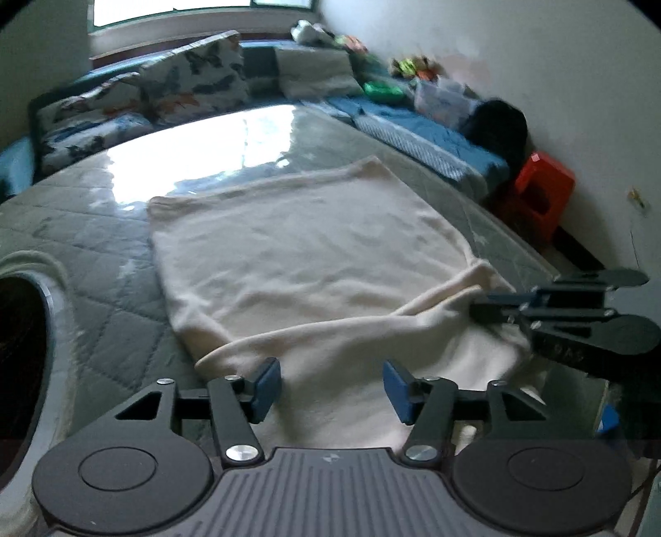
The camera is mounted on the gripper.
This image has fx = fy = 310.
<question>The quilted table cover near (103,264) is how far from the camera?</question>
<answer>0.220 meters</answer>
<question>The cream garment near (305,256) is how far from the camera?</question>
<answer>0.253 meters</answer>
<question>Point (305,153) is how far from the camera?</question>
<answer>0.397 meters</answer>
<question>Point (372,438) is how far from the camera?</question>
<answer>0.154 meters</answer>
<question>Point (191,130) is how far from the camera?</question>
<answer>0.425 meters</answer>
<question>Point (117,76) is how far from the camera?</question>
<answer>1.008 meters</answer>
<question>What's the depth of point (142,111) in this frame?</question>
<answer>1.182 meters</answer>
